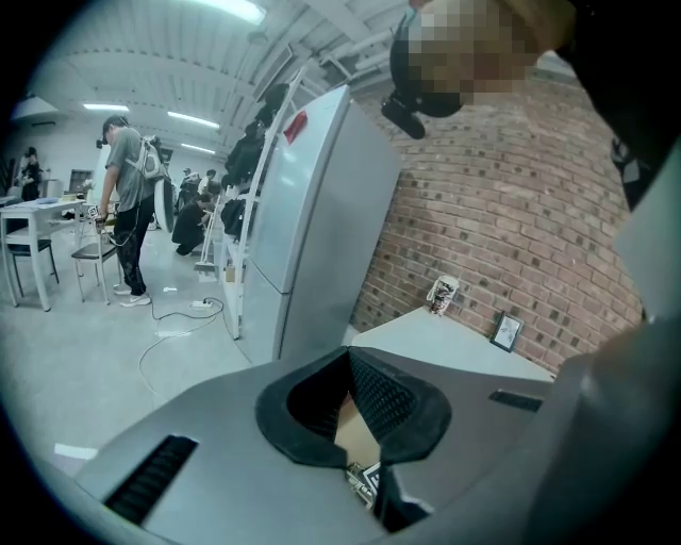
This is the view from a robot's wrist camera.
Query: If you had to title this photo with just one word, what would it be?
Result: Workspace
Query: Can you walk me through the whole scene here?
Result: A grey gripper with dark textured pads fills the bottom of the view, and a person with a blurred face leans in from the top. A tall pale refrigerator stands near a brick-patterned wall, with a white surface and a small framed picture beside the wall. On the left, someone wearing a backpack stands near a table and chairs, with other people further back under ceiling lights.
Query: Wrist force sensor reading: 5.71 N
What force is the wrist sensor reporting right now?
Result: 5.71 N
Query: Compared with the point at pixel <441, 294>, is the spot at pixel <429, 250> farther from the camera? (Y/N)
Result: Y
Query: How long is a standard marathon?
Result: A standard marathon is about 42.2 kilometres long.
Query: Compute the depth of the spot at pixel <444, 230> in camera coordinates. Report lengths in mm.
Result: 721 mm
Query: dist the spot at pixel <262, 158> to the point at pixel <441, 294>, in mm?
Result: 1149 mm
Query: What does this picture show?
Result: It is a fisheye view from a gripper in a busy indoor workspace, with people, a tall fridge and a brick-patterned wall.
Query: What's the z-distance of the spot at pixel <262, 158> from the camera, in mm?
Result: 737 mm
